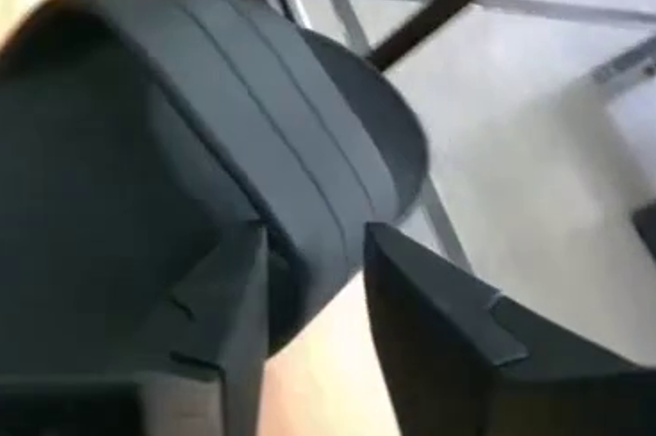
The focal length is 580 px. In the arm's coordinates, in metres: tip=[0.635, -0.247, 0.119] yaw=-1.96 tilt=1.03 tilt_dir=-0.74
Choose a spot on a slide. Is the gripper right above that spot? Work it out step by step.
Slide: pixel (303, 266)
Going straight down, the gripper lands at: (281, 275)
Gap right in the image ≈ 0.005 m
Gap up in the image ≈ 0.003 m
Image right, in the arm's axes = (cos(yaw), sin(yaw)) = (cos(-1.96), sin(-1.96)) = (-0.379, -0.925)
Image up, in the arm's axes = (-sin(yaw), cos(yaw)) = (0.925, -0.379)
Move = gap right × image right + gap up × image up = 0.005 × (-0.379, -0.925) + 0.003 × (0.925, -0.379) = (0.001, -0.006) m
New position = tip + move = (0.635, -0.247) + (0.001, -0.006) = (0.636, -0.253) m
Length of the move = √(0.001² + (-0.006)²) = 0.006 m
Lined up (within 0.02 m)? 0.006 < 0.02, so yes
